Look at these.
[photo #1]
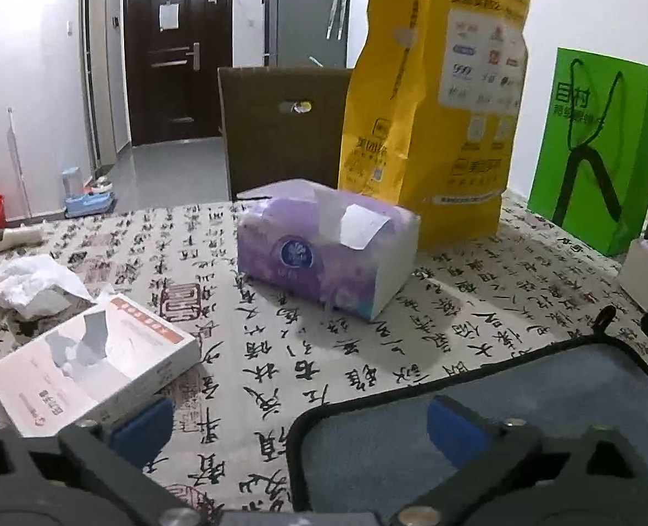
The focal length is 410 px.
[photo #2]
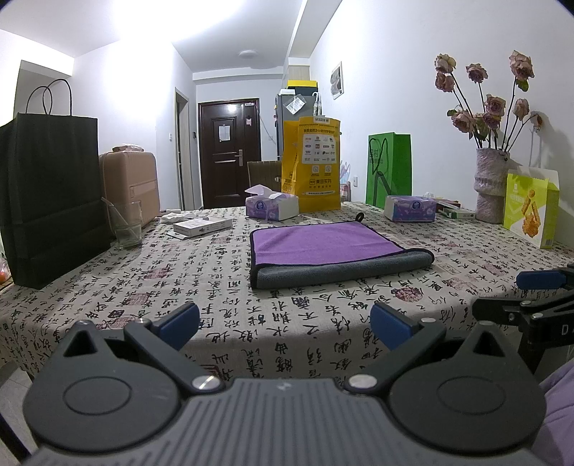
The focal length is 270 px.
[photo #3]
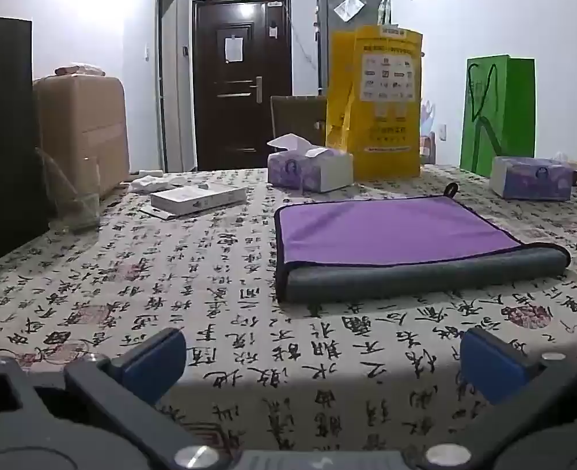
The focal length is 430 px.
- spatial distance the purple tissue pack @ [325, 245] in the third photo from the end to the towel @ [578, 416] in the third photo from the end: 21 centimeters
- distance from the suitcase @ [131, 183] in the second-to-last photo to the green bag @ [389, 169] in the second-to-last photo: 79 centimeters
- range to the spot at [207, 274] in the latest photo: 43 centimeters
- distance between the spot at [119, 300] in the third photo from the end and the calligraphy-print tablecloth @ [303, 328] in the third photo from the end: 15 centimeters
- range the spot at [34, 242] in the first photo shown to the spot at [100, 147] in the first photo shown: 349 centimeters
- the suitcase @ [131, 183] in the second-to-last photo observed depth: 61 centimeters
